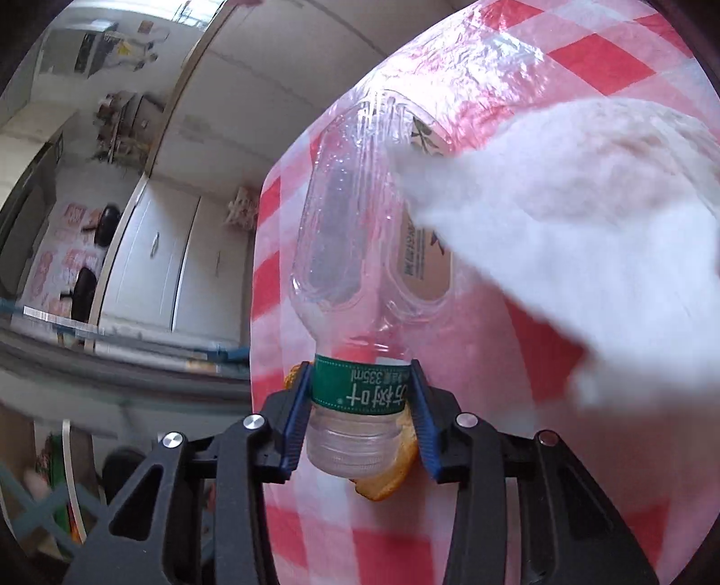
foreground pick, the green label vs the spot at (211, 316): The green label
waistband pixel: Not found
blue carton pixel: Blue carton not visible
